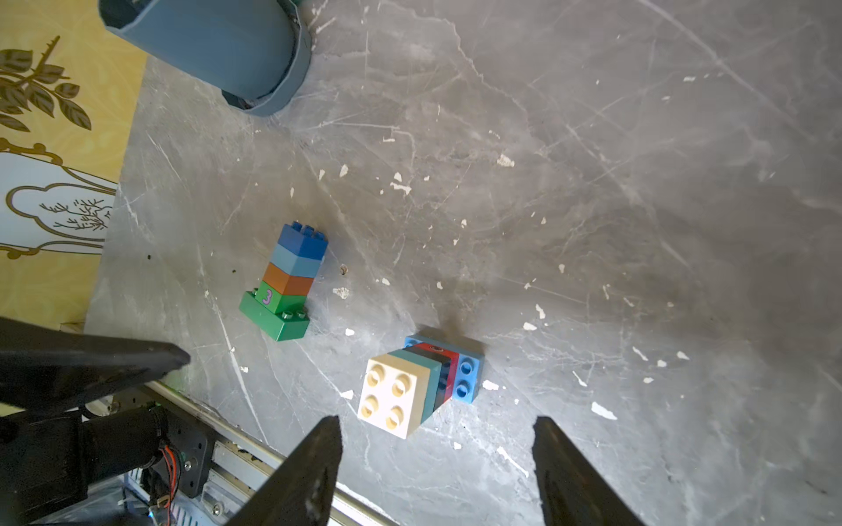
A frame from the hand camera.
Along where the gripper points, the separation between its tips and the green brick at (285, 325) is sixteen centimetres.
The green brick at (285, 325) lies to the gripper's left.
